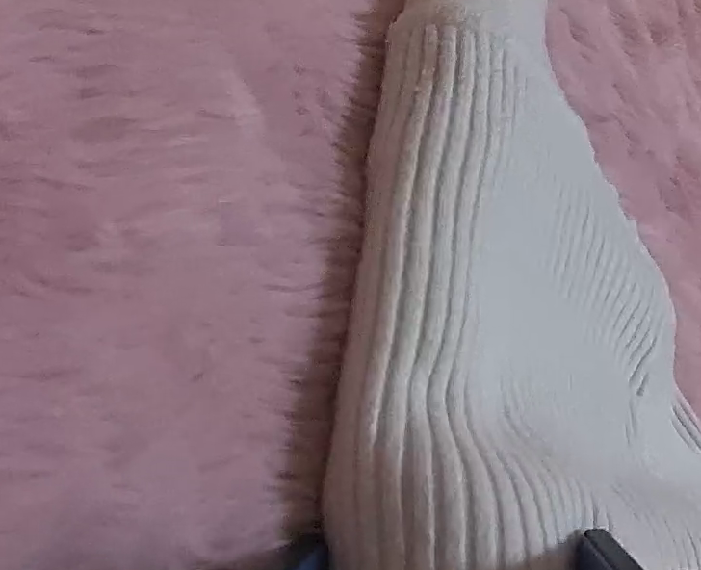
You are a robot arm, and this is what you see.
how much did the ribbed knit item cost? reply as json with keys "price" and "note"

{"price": null, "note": "can't tell the price from a photo"}

Report the depth value at the point at <48, 286>. No need to be exact.

approximately 10 cm

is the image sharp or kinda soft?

a bit soft and blurry

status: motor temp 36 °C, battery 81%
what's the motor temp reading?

36 °C

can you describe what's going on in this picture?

a pale, ribbed piece of knit fabric is stretched out over a fluffy pink surface. dark tips, probably from the gripper, poke in at the bottom edge. the fabric is narrow at the top and gets wider toward the bottom.

